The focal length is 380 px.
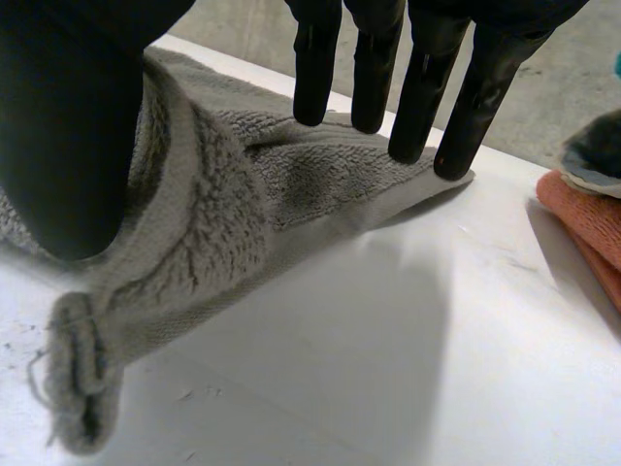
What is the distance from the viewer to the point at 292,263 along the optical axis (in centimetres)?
16.4

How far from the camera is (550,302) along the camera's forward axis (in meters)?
0.19

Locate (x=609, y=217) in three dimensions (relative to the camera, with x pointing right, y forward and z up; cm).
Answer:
(16.6, 20.8, 0.7)

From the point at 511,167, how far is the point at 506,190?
13.8cm

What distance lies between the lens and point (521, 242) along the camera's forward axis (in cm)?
25.4

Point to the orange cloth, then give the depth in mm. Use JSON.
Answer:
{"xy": [582, 223], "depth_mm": 230}

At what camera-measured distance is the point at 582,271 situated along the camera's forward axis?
23.8 cm

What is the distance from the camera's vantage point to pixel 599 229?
211mm

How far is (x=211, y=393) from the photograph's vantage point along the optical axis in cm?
10.2

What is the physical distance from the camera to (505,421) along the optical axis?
0.12 metres

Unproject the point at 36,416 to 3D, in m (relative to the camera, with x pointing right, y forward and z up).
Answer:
(-0.062, 0.087, -0.043)

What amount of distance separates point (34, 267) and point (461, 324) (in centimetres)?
15.8

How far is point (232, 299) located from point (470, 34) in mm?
530

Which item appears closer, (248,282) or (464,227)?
(248,282)

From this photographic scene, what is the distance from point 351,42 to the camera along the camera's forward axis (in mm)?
567

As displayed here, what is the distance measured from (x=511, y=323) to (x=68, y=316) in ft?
0.56

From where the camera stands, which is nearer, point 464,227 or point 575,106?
point 464,227

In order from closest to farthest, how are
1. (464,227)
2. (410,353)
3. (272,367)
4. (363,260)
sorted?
(272,367) < (410,353) < (363,260) < (464,227)
